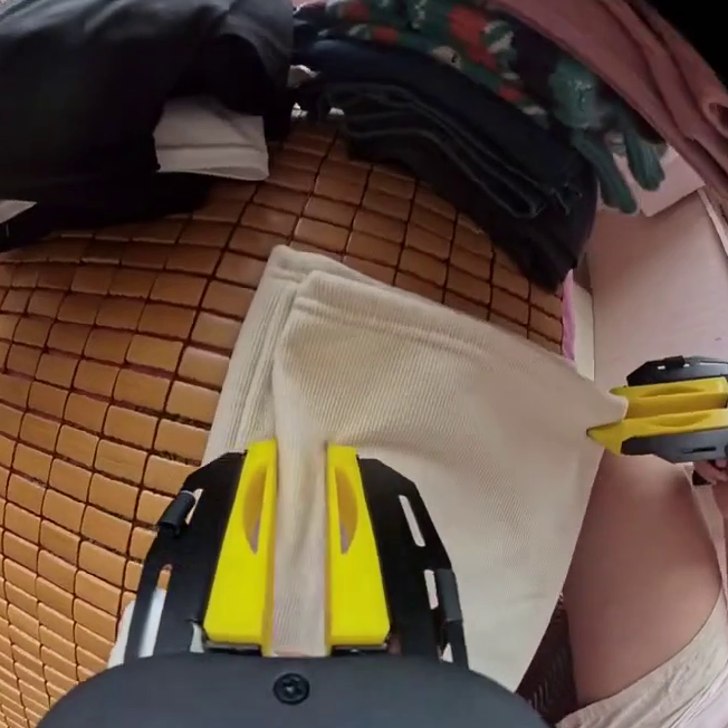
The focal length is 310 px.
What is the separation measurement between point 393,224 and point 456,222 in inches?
2.26

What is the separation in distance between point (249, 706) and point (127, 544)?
0.173 m

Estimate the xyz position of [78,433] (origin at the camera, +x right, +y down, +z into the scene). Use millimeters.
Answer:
(-180, 34, 141)

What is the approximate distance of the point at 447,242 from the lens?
24.3 centimetres

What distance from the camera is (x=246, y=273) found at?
194mm

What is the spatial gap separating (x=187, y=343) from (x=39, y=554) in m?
0.188

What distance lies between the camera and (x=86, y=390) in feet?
0.490

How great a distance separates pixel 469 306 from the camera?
232mm

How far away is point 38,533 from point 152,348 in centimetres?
15.8

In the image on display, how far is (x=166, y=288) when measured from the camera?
179 millimetres

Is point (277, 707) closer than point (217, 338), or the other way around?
point (277, 707)

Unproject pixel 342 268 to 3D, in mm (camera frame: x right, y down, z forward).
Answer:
(-12, -62, 201)

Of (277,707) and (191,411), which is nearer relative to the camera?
(277,707)

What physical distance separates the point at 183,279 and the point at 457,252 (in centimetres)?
20.0

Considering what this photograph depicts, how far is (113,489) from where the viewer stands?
5.44 inches

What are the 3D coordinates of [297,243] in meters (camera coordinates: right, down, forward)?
(-0.042, -0.084, 0.209)

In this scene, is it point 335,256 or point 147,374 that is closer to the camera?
point 147,374

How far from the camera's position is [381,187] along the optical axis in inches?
9.55

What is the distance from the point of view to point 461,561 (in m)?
0.176

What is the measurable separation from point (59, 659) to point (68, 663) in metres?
0.010

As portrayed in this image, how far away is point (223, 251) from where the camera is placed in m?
0.195
